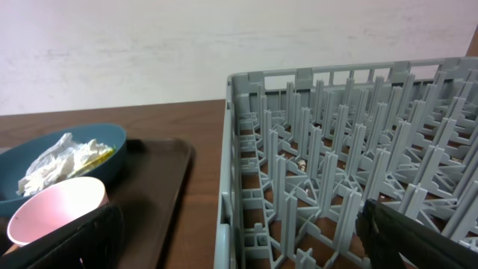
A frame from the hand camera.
fingertip plane to the plate at (112, 142):
301 mm
the plate at (112, 142) horizontal side vs hand:
left
the cup at (55, 209) horizontal offset from tool tip:
185 mm left
fingertip approach distance the cup at (55, 209):
116 mm
